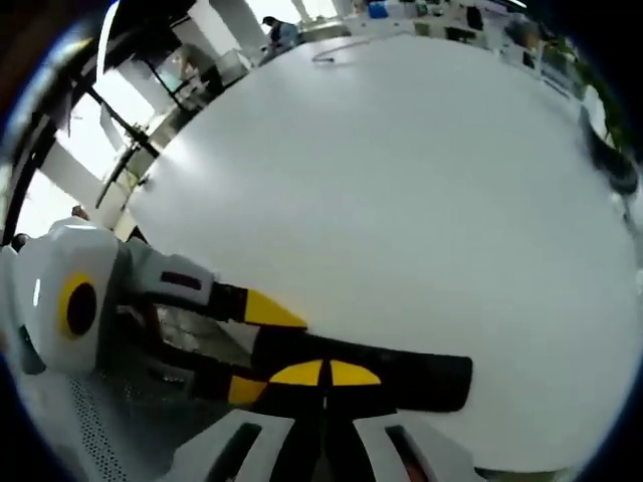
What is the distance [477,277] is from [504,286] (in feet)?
0.084

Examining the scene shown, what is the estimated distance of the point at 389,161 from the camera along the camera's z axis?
18.7cm

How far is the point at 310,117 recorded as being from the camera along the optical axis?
0.261 m

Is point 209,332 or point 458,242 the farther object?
point 209,332

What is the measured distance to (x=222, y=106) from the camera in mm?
461

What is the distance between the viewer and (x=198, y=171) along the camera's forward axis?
0.307 metres

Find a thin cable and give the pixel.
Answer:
(342, 47)

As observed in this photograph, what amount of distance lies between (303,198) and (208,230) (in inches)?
4.90

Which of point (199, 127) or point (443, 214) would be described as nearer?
point (443, 214)

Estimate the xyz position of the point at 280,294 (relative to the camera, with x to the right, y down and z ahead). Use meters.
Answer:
(-0.034, 0.028, 0.166)

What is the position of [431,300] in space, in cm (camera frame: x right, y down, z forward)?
(7.4, 2.8, 13.0)

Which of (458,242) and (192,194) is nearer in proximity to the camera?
(458,242)

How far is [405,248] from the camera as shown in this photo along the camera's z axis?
150 mm

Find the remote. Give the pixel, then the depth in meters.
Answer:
(412, 374), 0.103 meters

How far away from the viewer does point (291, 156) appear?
0.232 m

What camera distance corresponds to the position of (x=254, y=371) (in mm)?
125

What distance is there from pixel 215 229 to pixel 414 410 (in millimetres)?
252

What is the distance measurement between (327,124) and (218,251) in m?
0.211

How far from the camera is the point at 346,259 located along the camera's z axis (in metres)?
0.161
